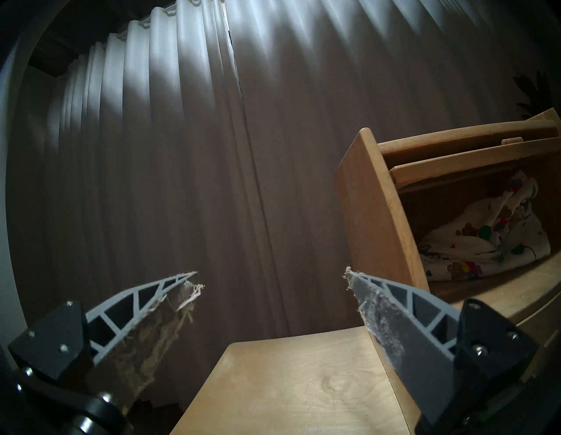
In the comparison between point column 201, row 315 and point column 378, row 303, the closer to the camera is point column 378, row 303.
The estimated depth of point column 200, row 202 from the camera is 1.128 meters.
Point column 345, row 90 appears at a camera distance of 1.070 meters.
